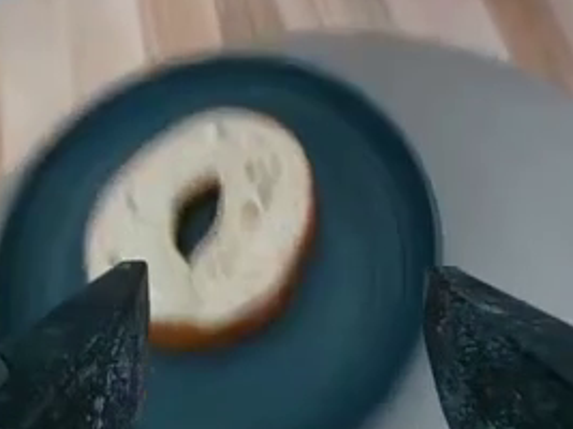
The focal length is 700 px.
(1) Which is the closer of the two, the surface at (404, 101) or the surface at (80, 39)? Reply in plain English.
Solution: The surface at (404, 101) is nearer the lens.
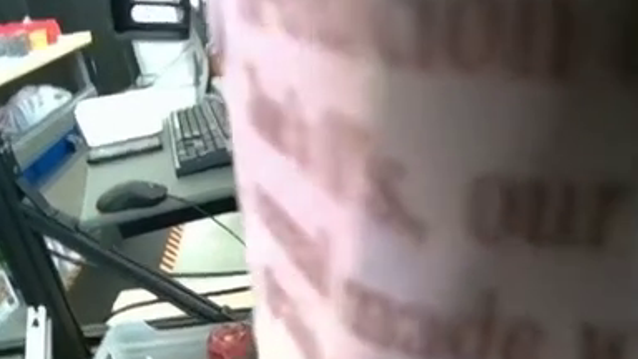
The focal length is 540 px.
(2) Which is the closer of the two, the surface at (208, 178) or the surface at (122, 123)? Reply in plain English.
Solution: The surface at (208, 178) is nearer the lens.
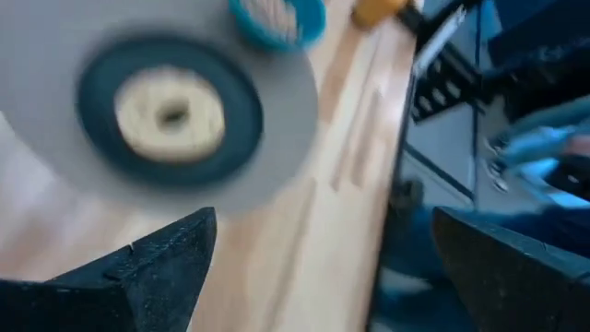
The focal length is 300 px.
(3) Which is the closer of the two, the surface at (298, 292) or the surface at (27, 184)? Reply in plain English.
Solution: The surface at (27, 184) is nearer the lens.
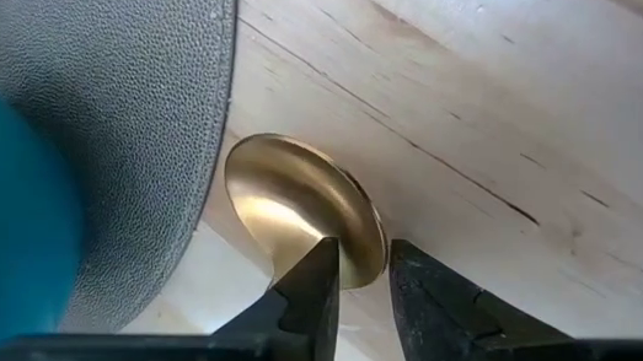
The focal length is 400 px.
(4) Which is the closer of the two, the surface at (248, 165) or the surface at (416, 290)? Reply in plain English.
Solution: The surface at (416, 290) is nearer the lens.
